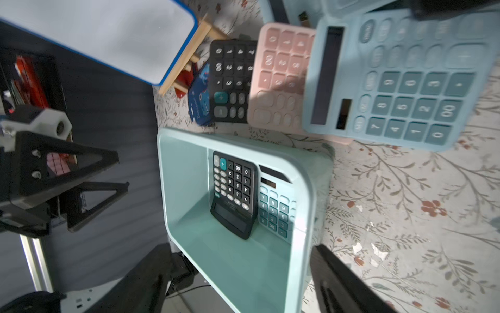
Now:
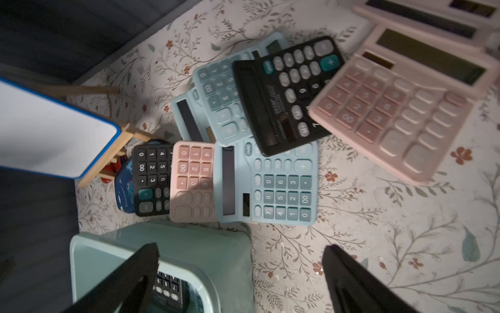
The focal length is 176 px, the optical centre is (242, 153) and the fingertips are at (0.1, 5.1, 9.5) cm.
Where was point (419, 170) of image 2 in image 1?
out of view
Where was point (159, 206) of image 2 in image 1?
[233, 113]
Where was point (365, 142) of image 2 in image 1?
out of view
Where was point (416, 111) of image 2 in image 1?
out of view
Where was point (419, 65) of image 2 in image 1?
out of view
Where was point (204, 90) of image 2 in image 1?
out of view
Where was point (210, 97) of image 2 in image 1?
out of view
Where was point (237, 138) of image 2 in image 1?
[359, 6]
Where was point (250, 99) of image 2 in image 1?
out of view
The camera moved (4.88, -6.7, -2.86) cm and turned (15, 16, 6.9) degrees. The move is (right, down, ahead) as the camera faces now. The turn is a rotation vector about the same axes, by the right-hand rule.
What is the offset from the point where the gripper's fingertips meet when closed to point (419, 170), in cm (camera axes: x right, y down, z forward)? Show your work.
Match in image 1: out of view, so can't triangulate
Depth ≈ 15.3 cm
Right of the camera = (x - centre x) × depth / focal length = (419 - 242) × 15.3 / 176 = 15.4 cm
Down from the camera = (y - centre y) × depth / focal length = (170 - 153) × 15.3 / 176 = 1.5 cm
From the fingertips = (right, down, depth) - fingertips = (15.4, 1.5, 15.3) - (0.1, 5.1, 9.5) = (15.3, -3.6, 5.8) cm
Would closing now pinch that exact spot? no
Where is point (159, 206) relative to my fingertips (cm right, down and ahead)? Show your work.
Match in image 1: (233, 113)
Lens distortion: small, but non-square pixels can throw off triangulation
Depth ≈ 31.2 cm
Right of the camera ≈ -14.8 cm
Down from the camera ≈ 8.9 cm
From the fingertips = (right, down, depth) - fingertips = (-14.8, 8.9, 31.2) - (0.1, 5.1, 9.5) = (-14.9, 3.8, 21.7) cm
Would closing now pinch that exact spot? no
